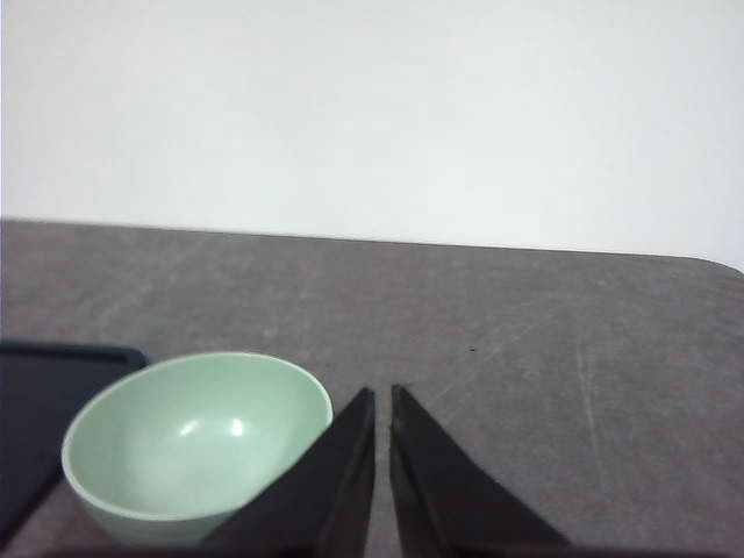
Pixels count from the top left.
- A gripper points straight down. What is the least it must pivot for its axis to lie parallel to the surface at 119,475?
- about 20°
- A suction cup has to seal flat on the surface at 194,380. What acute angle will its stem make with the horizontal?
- about 10°
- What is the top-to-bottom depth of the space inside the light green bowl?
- about 54 millimetres
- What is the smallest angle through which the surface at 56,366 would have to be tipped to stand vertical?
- about 89°
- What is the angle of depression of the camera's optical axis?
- about 23°
